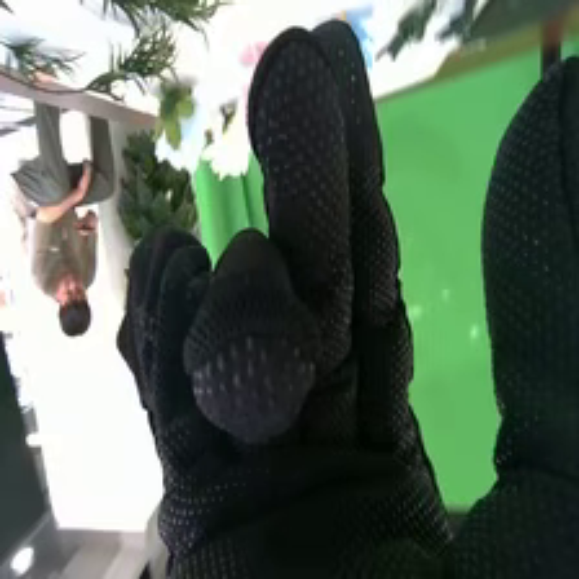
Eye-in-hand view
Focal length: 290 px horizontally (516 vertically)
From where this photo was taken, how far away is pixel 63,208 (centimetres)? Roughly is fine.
Somewhere near 182 centimetres.

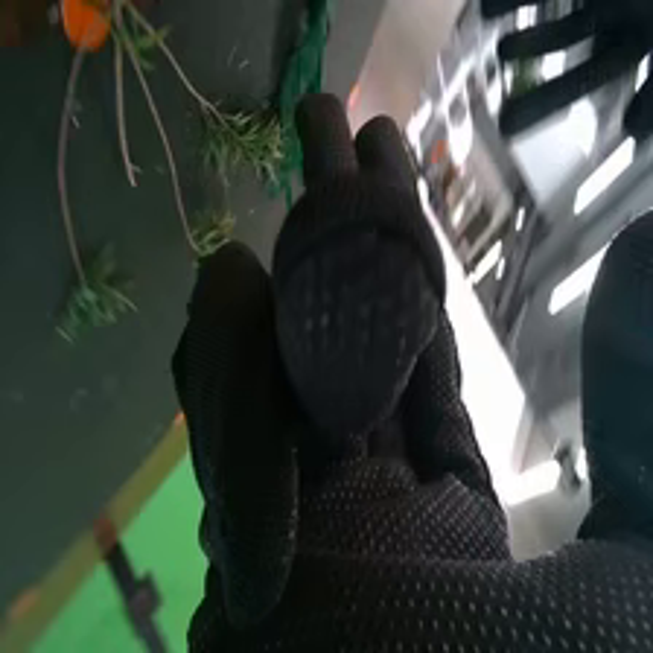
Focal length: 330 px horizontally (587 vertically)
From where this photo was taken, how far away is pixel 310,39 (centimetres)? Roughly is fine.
Somewhere near 18 centimetres.

